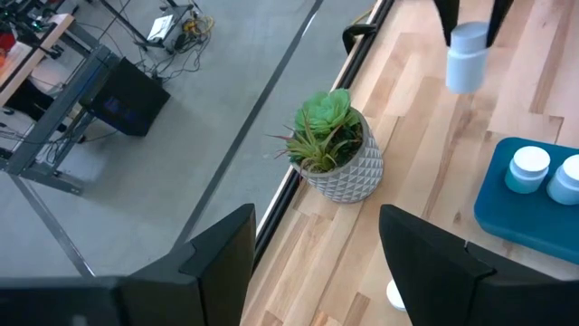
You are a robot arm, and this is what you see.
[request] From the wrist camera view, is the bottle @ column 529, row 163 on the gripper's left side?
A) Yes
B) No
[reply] B) No
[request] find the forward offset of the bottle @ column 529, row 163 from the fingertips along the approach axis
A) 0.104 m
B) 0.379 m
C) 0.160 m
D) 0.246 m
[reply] D) 0.246 m
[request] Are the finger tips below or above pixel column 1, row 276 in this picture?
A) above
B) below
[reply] A) above
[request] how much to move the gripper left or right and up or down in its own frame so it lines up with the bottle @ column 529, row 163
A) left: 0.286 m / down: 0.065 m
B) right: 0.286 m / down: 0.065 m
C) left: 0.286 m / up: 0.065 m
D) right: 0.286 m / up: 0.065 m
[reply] B) right: 0.286 m / down: 0.065 m
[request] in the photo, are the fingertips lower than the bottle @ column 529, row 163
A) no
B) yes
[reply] B) yes
